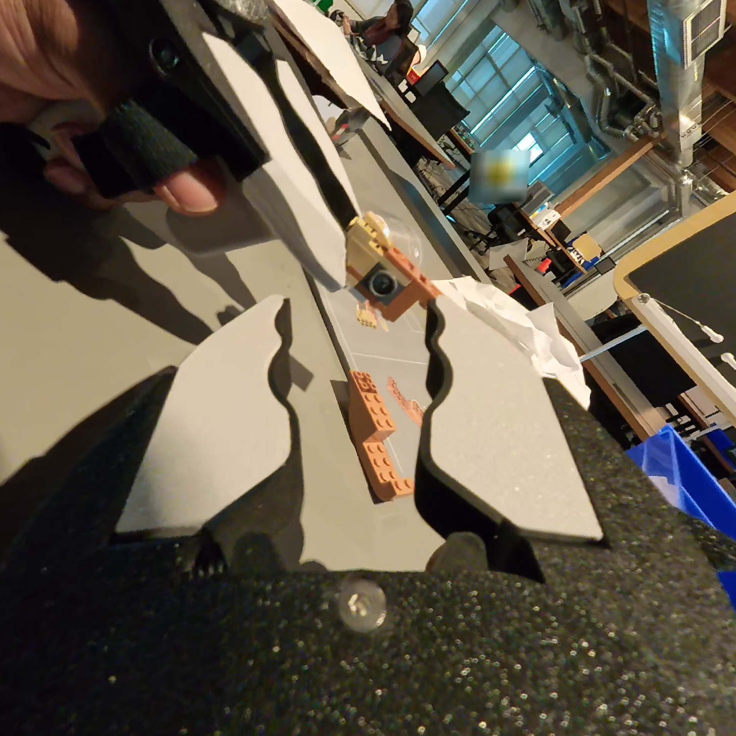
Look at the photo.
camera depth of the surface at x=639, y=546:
6.4 cm
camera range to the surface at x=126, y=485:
6.9 cm
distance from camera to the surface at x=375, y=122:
87.8 cm
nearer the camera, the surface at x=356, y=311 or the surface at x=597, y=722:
The surface at x=597, y=722
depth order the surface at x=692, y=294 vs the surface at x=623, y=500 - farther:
The surface at x=692, y=294
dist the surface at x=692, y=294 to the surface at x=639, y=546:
60.3 cm
